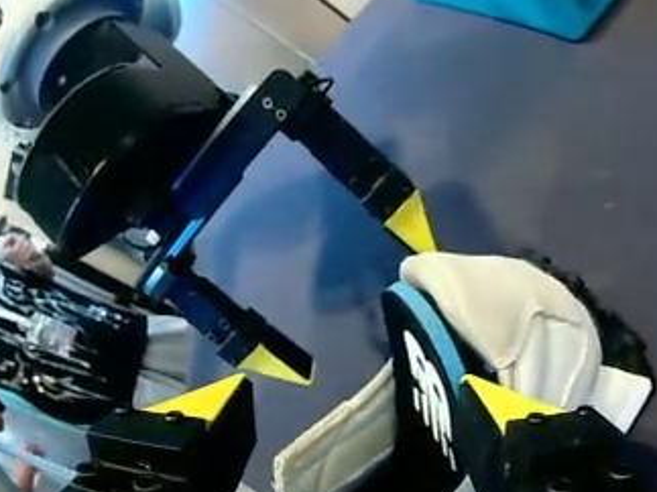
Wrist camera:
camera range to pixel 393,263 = 13.6 inches.
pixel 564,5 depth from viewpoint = 9.7 inches.
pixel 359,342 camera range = 13.3 inches.
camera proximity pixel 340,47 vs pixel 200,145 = Pixel 200,145.
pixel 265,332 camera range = 8.6 inches.
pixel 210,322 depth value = 8.2 inches.
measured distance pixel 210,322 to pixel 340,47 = 26.0 inches.
